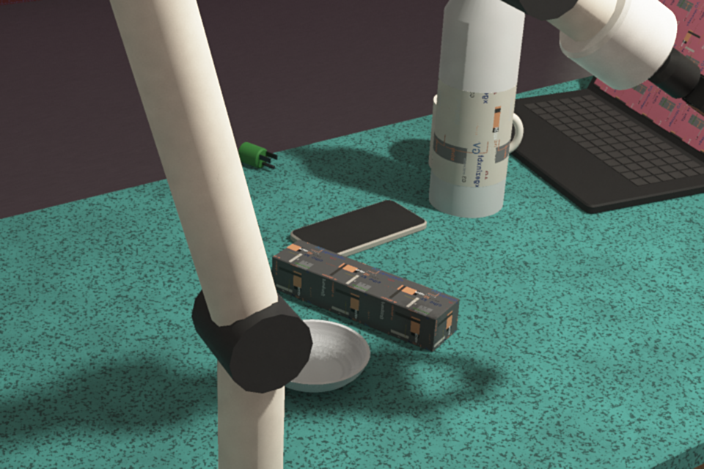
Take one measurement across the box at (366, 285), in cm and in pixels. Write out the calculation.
Physical span ≈ 5.7 cm
Edge pixels: (354, 320), (374, 267)
Span in the image = √((374 - 354)² + (320 - 267)²) = 57 px
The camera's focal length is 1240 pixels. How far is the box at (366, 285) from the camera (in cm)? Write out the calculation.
Distance from the camera = focal length × physical span / span in the image = 1240 × 5.7 / 57 = 124.0 cm
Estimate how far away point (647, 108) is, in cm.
165.9
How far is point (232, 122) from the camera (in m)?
3.42
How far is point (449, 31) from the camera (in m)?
1.34
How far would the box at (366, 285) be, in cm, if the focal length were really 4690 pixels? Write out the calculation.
Distance from the camera = focal length × physical span / span in the image = 4690 × 5.7 / 57 = 469.0 cm
